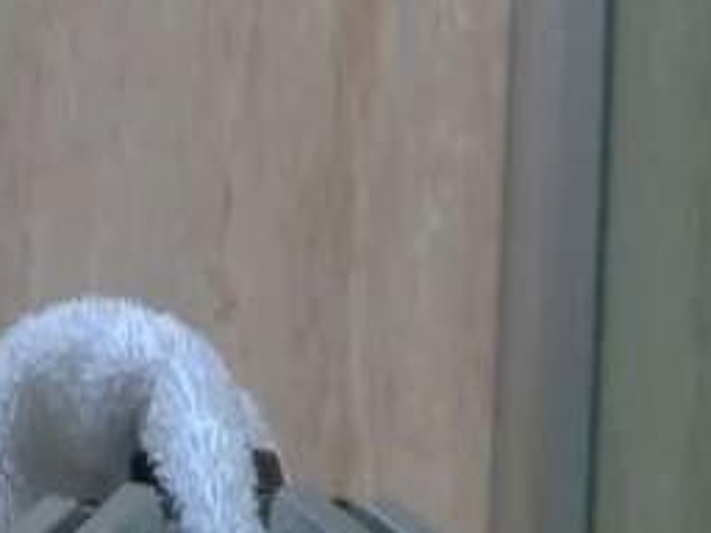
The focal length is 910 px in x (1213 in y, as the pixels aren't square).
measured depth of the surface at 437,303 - 0.452 metres.
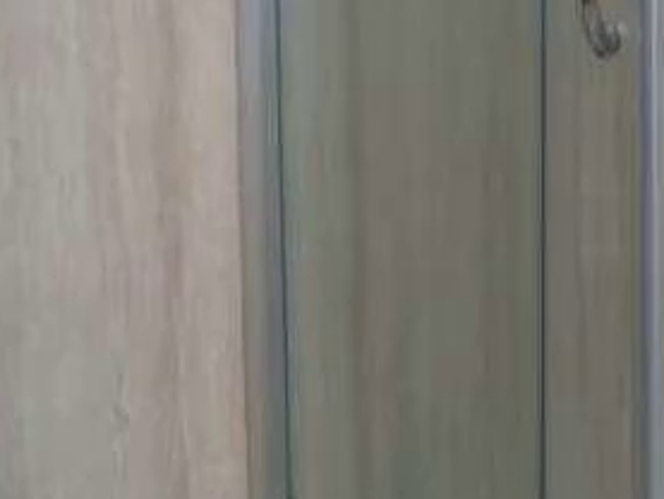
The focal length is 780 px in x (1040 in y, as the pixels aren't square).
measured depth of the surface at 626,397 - 0.599 metres.
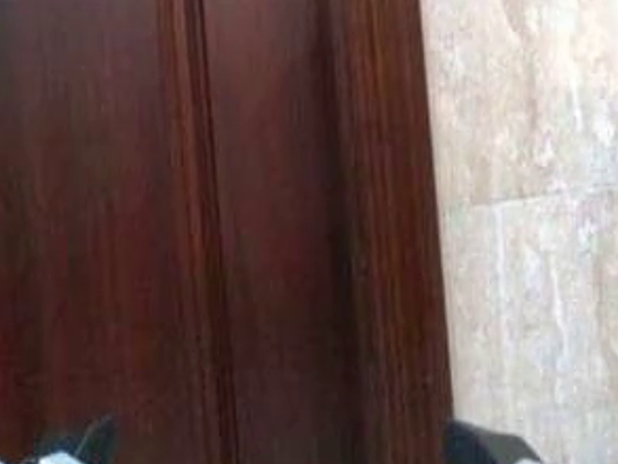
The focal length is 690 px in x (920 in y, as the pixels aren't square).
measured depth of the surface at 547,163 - 0.610 metres.
